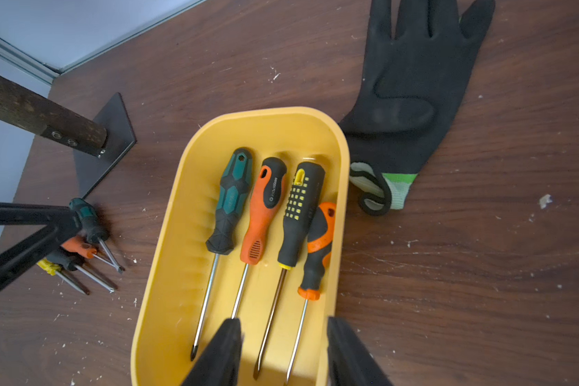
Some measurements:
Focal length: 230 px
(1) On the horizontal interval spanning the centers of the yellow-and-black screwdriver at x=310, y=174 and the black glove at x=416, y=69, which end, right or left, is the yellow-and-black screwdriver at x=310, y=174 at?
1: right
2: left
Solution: 2
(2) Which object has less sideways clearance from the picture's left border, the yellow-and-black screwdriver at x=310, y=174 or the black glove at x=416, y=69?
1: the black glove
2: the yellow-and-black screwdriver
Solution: 2
